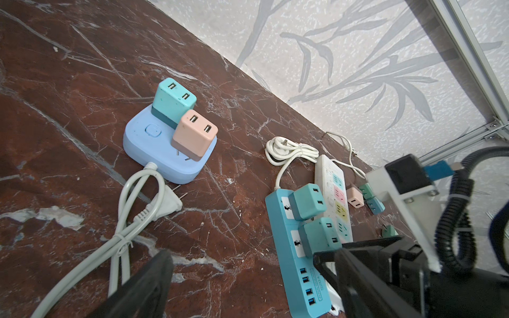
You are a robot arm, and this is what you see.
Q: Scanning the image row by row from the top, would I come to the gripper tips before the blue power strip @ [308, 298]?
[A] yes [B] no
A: [A]
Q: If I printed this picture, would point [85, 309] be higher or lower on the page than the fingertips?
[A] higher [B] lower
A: [B]
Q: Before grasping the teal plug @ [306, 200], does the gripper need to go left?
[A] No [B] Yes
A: [A]
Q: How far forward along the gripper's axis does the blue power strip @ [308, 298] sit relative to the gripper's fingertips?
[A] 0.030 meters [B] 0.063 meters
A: [B]
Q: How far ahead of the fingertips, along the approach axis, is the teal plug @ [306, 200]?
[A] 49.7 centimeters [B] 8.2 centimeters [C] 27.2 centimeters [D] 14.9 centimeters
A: [D]
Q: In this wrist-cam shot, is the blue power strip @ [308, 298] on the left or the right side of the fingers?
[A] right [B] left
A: [A]
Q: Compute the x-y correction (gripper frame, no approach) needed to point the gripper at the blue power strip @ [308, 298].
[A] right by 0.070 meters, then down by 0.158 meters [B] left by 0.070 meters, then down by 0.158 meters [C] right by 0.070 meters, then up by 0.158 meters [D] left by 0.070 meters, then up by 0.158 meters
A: [A]
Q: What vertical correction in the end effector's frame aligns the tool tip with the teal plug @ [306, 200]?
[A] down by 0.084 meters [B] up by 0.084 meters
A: [A]
